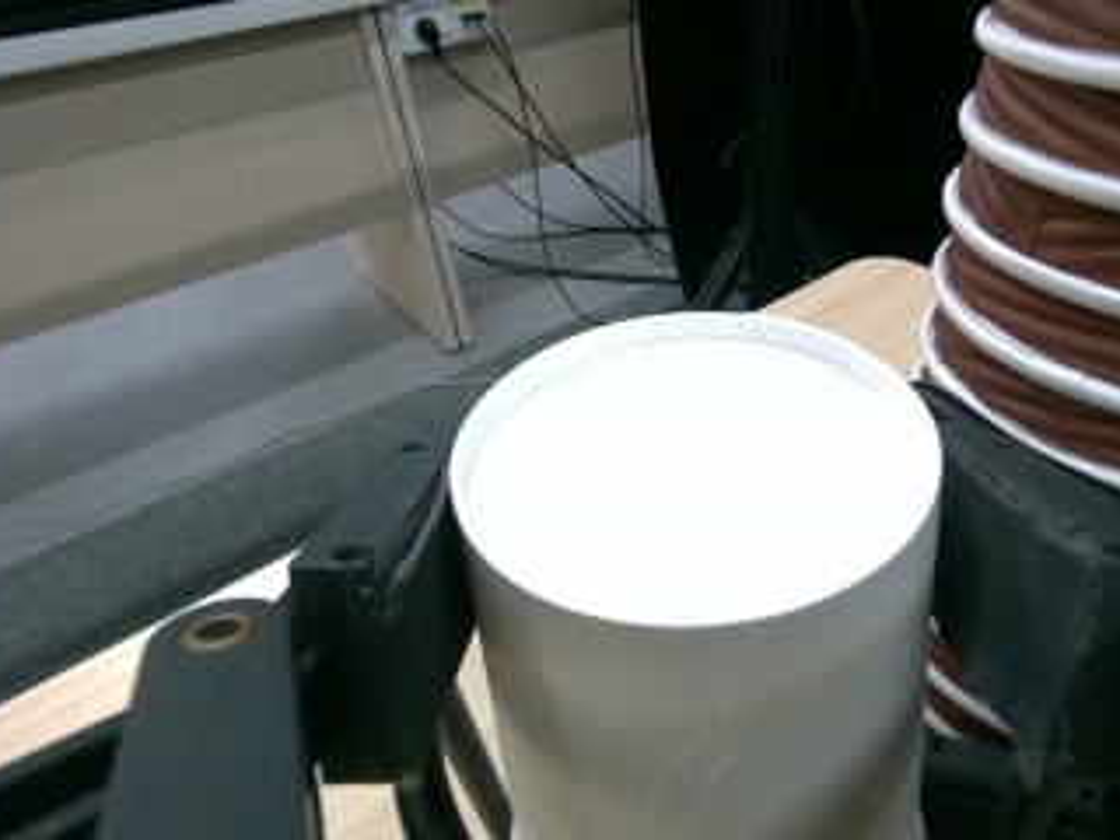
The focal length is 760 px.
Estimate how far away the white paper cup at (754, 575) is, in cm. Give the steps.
Physical size ~ 4.9 cm
Edges: (474, 575), (929, 575)
Apparent size = 929 - 474 = 455 px
Depth = focal length * physical size / apparent size = 760 * 4.9 / 455 = 8.2 cm
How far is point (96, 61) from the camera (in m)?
1.020
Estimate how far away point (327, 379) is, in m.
1.562
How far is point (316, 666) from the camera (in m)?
0.069
